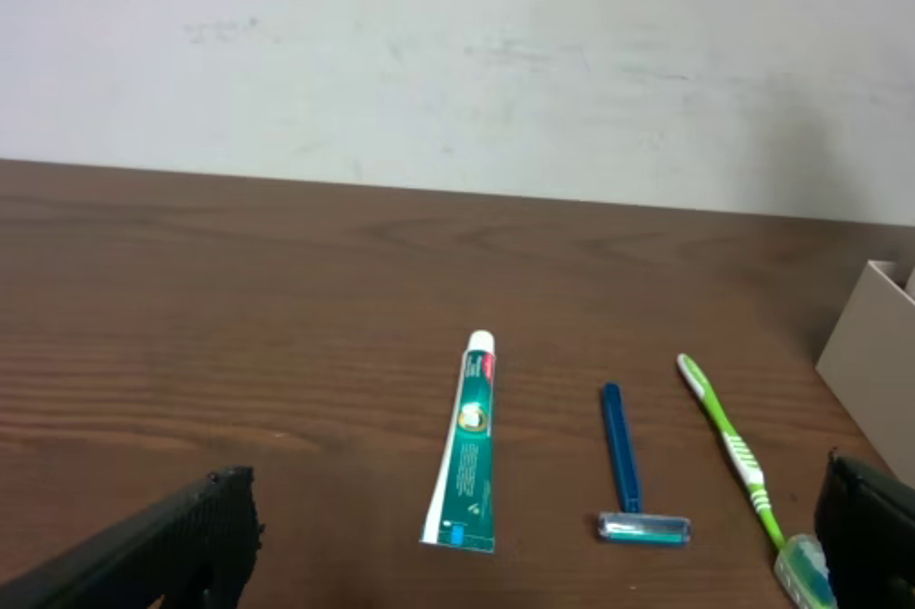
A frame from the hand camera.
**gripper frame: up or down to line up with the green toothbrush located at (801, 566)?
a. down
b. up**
a. down

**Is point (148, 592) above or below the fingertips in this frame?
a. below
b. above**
a. below

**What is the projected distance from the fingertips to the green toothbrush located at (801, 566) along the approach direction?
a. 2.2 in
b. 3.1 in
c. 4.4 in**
c. 4.4 in

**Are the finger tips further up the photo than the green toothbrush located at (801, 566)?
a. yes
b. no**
a. yes

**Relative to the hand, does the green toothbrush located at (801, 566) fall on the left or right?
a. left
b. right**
b. right

